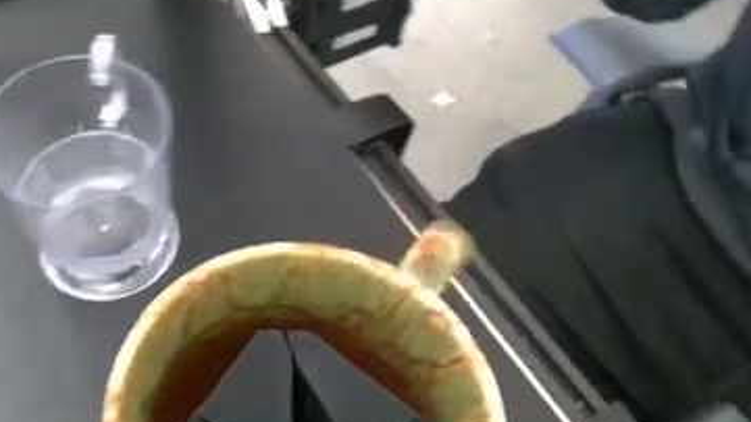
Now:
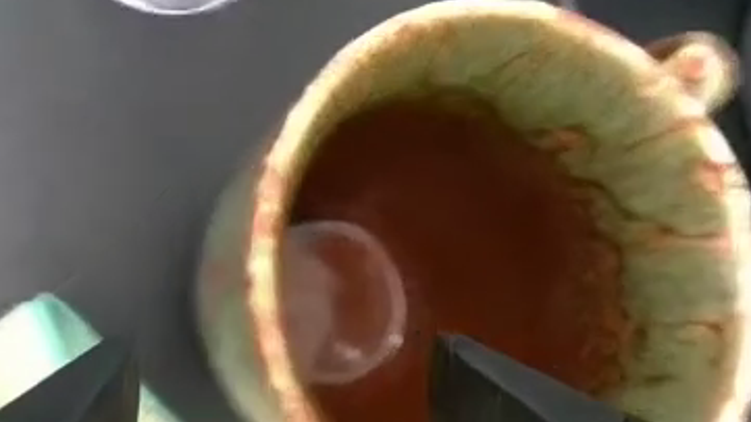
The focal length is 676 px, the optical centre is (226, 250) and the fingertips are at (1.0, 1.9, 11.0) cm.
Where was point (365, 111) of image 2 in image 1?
[205, 335]
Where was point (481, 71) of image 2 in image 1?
[272, 291]
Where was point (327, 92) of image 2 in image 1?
[142, 336]
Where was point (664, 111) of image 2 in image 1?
[393, 286]
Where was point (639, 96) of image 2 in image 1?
[374, 281]
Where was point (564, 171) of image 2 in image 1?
[370, 341]
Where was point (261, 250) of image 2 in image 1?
out of view
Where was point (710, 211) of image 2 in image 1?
[448, 343]
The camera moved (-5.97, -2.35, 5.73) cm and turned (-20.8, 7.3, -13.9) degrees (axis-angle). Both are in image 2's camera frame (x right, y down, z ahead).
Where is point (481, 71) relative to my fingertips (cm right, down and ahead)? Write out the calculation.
Same point in image 1: (272, 291)
Lens distortion: small
With the camera's turn undone = (272, 291) rotated by (20.8, -7.3, 13.9) degrees = (205, 41)
Parallax in x = 205 - 481 = -276 px
Pixels from centre = 205 - 226 = -21 px
Depth = (focal length * move right - pixels from centre * move ahead) / parallax = (676 * (-5.97) - (-21) * 5.73) / (-276) = (-4035.72 - (-120.33)) / (-276) = -3915.39 / (-276) = 14.2 cm
Right of the camera = (x - centre x) * depth / focal length = (481 - 226) * 14.2 / 676 = 5.4 cm
Down from the camera = (y - centre y) * depth / focal length = (71 - 250) * 14.2 / 676 = -3.8 cm
Offset = (right, down, depth) - fingertips = (5.4, -3.8, 14.2) - (1.0, 1.9, 11.0) = (4.4, -5.7, 3.2) cm
Between the fingers? no
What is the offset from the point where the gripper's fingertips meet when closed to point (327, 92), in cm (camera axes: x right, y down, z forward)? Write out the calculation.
Same point in image 1: (142, 336)
Lens distortion: small
With the camera's turn undone = (142, 336) rotated by (20.8, -7.3, 13.9) degrees = (61, 53)
Parallax in x = 61 - 327 = -266 px
Pixels from centre = 61 - 226 = -165 px
Depth = (focal length * move right - pixels from centre * move ahead) / parallax = (676 * (-5.97) - (-165) * 5.73) / (-266) = (-4035.72 - (-945.45)) / (-266) = -3090.27 / (-266) = 11.6 cm
Right of the camera = (x - centre x) * depth / focal length = (327 - 226) * 11.6 / 676 = 1.7 cm
Down from the camera = (y - centre y) * depth / focal length = (92 - 250) * 11.6 / 676 = -2.7 cm
Offset = (right, down, depth) - fingertips = (1.7, -2.7, 11.6) - (1.0, 1.9, 11.0) = (0.7, -4.6, 0.6) cm
Between the fingers? no
